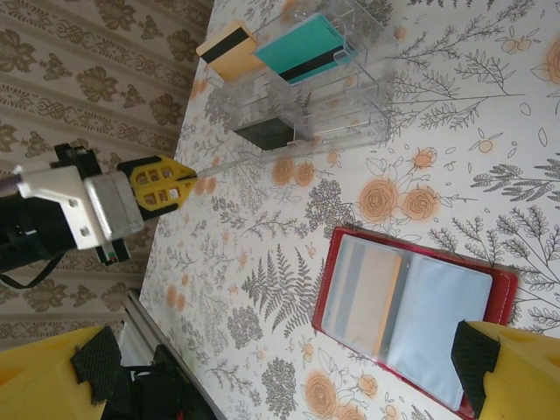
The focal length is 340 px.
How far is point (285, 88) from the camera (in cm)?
36.8
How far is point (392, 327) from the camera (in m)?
0.274
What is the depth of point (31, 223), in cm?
25.4
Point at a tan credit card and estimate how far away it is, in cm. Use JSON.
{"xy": [228, 52], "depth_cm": 37.4}
